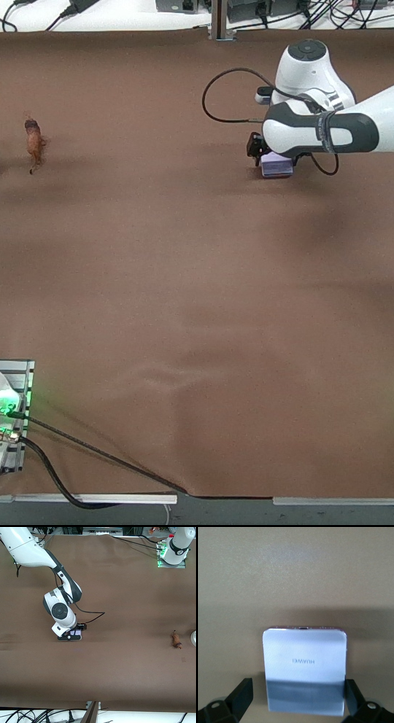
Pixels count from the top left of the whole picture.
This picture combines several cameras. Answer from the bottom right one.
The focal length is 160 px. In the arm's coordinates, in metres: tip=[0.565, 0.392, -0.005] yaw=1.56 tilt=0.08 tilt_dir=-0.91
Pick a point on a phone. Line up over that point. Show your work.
Phone: pixel (304, 670)
Spot straight below the gripper: (300, 683)
Error right in the picture: about 0.007 m
Error up in the picture: about 0.023 m
Picture right, in the arm's axes = (cos(yaw), sin(yaw)) = (cos(1.56), sin(1.56)) = (0.011, 1.000)
Picture up, in the arm's axes = (-sin(yaw), cos(yaw)) = (-1.000, 0.011)
Move = error right * picture right + error up * picture up = 0.007 * (0.011, 1.000) + 0.023 * (-1.000, 0.011) = (-0.023, 0.007) m
Goal = tip + move = (0.565, 0.392) + (-0.023, 0.007) = (0.542, 0.399) m
Distance to move = sqrt((-0.023)^2 + 0.007^2) = 0.024 m
Lined up already (within 0.02 m)? 0.024 >= 0.02, so no
